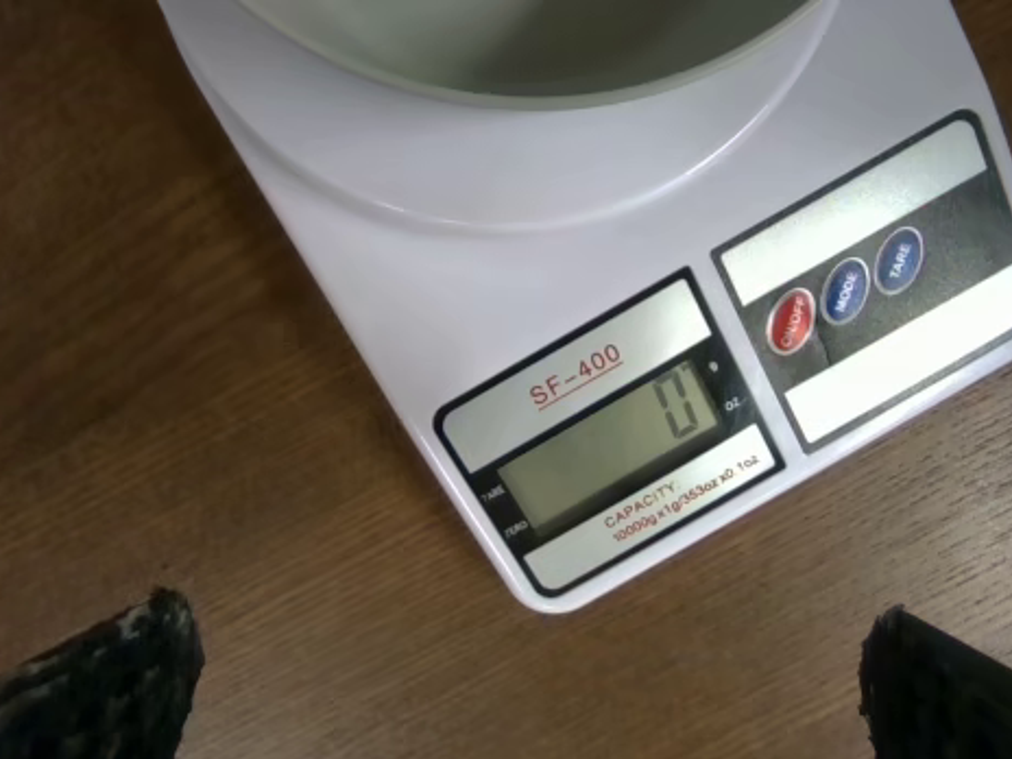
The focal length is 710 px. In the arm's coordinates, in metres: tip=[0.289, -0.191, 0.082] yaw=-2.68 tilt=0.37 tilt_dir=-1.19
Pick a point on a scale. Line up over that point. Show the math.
Scale: at (666, 284)
Where the gripper would land: (529, 510)
Error right in the image ≈ 0.030 m
Error up in the image ≈ 0.053 m
Image right, in the arm's axes = (cos(yaw), sin(yaw)) = (cos(-2.68), sin(-2.68)) = (-0.895, -0.445)
Image up, in the arm's axes = (-sin(yaw), cos(yaw)) = (0.445, -0.895)
Move = error right * image right + error up * image up = 0.030 * (-0.895, -0.445) + 0.053 * (0.445, -0.895) = (-0.003, -0.061) m
New position = tip + move = (0.289, -0.191) + (-0.003, -0.061) = (0.286, -0.252) m
Length of the move = sqrt((-0.003)^2 + (-0.061)^2) = 0.061 m
Already lined up (within 0.02 m)? 0.061 >= 0.02, so no
